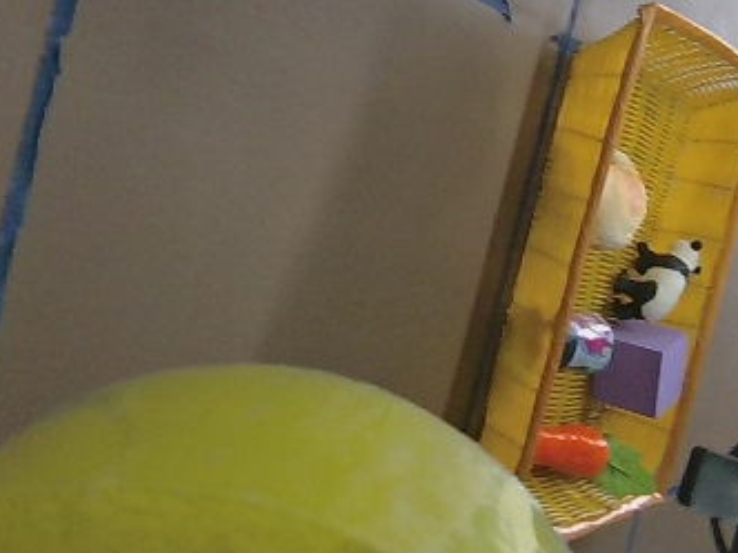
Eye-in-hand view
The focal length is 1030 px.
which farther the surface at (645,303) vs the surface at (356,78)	the surface at (645,303)
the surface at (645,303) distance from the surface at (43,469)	32 in
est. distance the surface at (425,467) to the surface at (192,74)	15 in
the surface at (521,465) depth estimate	28 in
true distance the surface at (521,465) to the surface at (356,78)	12 in
